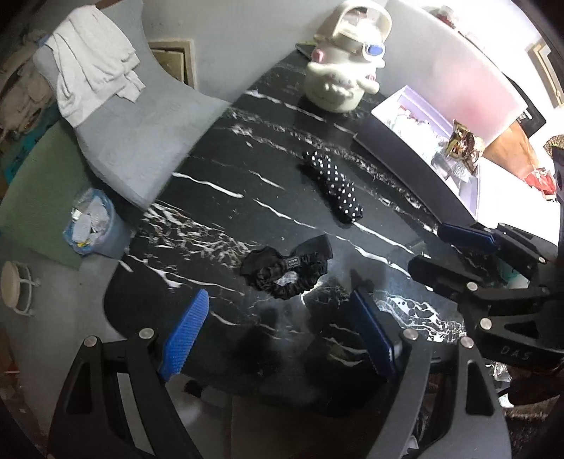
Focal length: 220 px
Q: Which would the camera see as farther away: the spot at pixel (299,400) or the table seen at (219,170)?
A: Farther: the table seen at (219,170)
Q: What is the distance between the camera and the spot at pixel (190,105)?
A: Roughly 70.7 cm from the viewpoint.
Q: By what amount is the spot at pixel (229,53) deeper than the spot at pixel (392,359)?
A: by 58.2 cm
